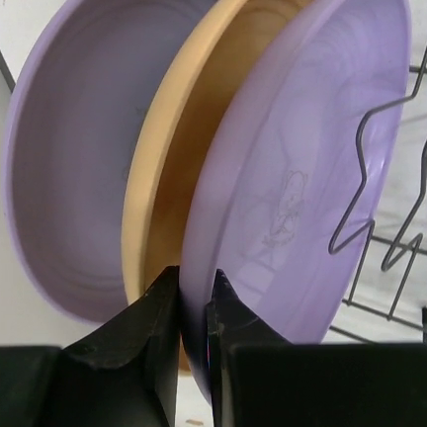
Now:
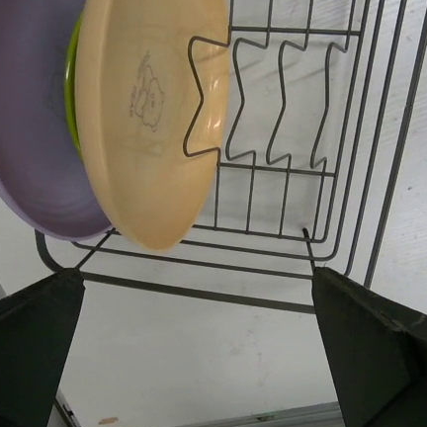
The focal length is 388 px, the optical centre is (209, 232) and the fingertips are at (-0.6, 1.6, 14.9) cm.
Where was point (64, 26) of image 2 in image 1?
[150, 84]
